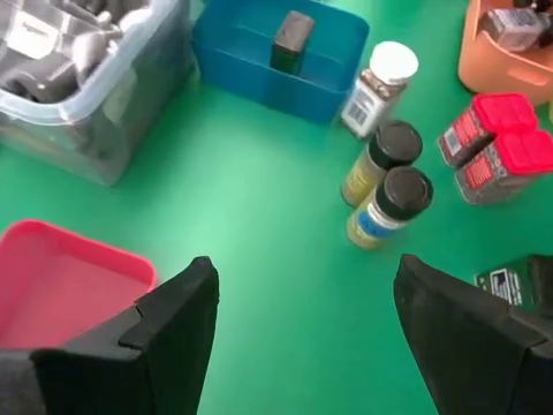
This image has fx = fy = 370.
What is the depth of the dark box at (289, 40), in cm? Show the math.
Actual size ≈ 3.2 cm
Opposite edges: (275, 36), (305, 46)
Apparent size = √((305 - 275)² + (46 - 36)²) = 32 px
Depth = focal length · actual size / apparent size = 370 · 3.2 / 32 = 37.0 cm
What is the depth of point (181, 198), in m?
0.397
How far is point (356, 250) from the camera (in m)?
0.399
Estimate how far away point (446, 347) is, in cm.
7.9
